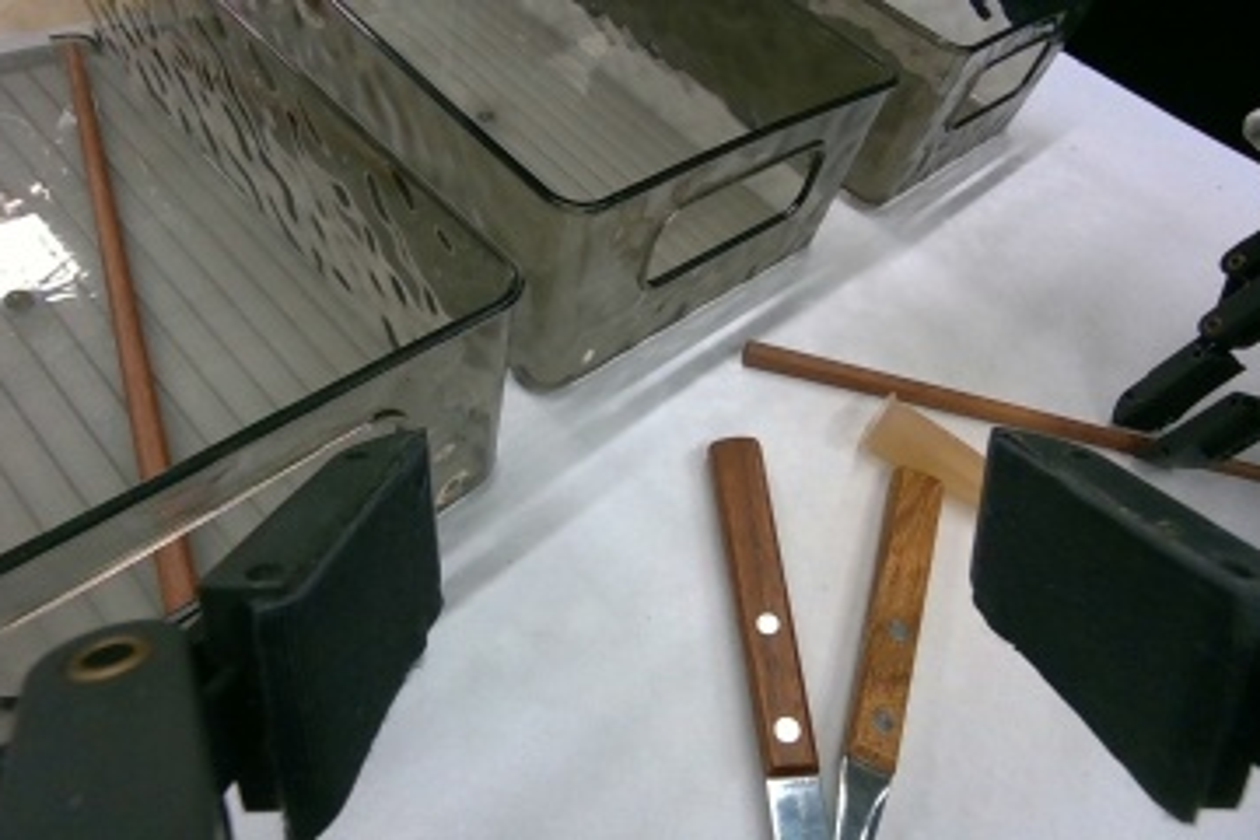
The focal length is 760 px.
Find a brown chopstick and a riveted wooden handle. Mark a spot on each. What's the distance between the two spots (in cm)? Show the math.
Brown chopstick: pixel (764, 358), depth ≈ 27.0 cm
Riveted wooden handle: pixel (743, 495), depth ≈ 22.5 cm
Gap in the image plane ≈ 4.6 cm
Depth gap = 27.0 − 22.5 = 4.5 cm
Straight-line distance = √(gap in the image plane² + depth gap²) = √(4.6² + 4.5²) = 6.4 cm
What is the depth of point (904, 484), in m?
0.242
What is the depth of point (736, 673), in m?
0.204
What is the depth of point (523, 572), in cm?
20.8
